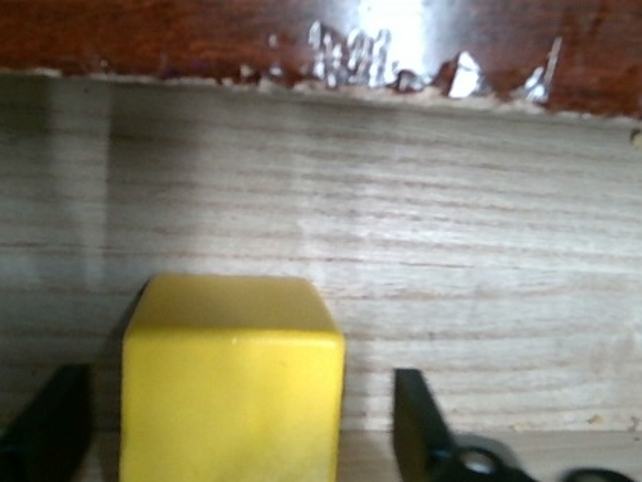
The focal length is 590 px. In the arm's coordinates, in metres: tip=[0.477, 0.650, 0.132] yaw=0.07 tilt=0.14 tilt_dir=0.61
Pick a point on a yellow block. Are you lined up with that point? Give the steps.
Yellow block: pixel (232, 426)
Spot straight below the gripper: (247, 389)
Error right in the picture ≈ -0.005 m
Error up in the picture ≈ 0.004 m
Picture right, in the arm's axes = (cos(yaw), sin(yaw)) = (cos(0.07), sin(0.07)) = (0.998, 0.070)
Picture up, in the arm's axes = (-sin(yaw), cos(yaw)) = (-0.070, 0.998)
Move = error right · picture right + error up · picture up = -0.005 · (0.998, 0.070) + 0.004 · (-0.070, 0.998) = (-0.005, 0.004) m
Goal = tip + move = (0.477, 0.650) + (-0.005, 0.004) = (0.472, 0.654) m
Length of the move = √((-0.005)² + 0.004²) = 0.006 m
Lined up (within 0.02 m)? 0.006 < 0.02, so yes
